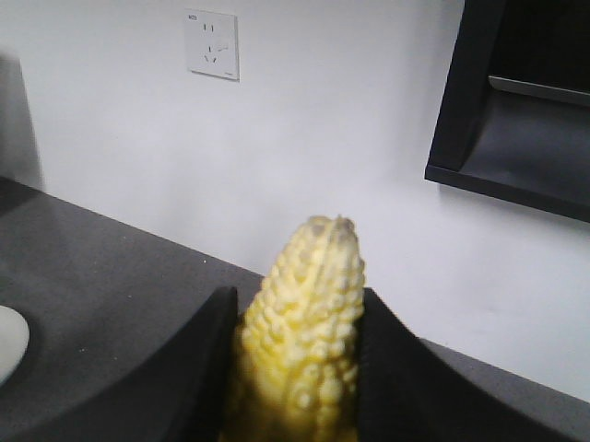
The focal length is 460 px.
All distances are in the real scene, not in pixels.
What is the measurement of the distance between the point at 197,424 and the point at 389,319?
0.156 ft

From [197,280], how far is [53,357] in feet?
0.826

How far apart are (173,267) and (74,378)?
259 millimetres

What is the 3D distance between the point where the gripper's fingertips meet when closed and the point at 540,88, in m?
0.419

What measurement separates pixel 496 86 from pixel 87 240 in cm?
78.4

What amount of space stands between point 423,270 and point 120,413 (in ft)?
2.162

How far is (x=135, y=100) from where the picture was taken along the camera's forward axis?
0.782m

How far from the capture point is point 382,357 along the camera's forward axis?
8.2 cm

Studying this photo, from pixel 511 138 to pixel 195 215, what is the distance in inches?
22.09

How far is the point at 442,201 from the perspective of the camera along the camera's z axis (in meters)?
0.619

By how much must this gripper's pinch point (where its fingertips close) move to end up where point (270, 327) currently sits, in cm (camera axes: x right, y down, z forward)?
(-0.5, -0.6, -2.8)

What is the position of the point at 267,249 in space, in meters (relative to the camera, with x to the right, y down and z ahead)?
(-0.051, 0.075, 0.812)

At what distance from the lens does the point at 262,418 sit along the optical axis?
0.094 metres

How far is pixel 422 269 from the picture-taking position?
26.91 inches

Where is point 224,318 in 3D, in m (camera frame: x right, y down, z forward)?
(-0.015, 0.023, 0.096)

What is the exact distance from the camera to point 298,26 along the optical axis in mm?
589

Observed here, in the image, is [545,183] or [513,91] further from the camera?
[545,183]

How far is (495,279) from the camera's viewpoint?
63.7cm

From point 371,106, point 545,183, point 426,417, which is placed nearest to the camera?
point 426,417

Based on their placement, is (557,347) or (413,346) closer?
(413,346)

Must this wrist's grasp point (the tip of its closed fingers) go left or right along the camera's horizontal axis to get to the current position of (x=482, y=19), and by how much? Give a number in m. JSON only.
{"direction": "right", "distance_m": 0.172}

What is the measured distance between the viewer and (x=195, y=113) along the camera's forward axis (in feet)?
2.415

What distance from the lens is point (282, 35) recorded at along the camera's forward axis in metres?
0.605

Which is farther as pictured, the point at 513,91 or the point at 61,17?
the point at 61,17

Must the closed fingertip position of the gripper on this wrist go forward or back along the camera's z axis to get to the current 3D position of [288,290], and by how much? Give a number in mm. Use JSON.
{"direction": "back", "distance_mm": 25}

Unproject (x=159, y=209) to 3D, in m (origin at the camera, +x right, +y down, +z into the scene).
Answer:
(-0.267, 0.005, 0.892)

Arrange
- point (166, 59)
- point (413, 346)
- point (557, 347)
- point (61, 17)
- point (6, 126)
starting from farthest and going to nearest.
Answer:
point (6, 126) → point (61, 17) → point (166, 59) → point (557, 347) → point (413, 346)
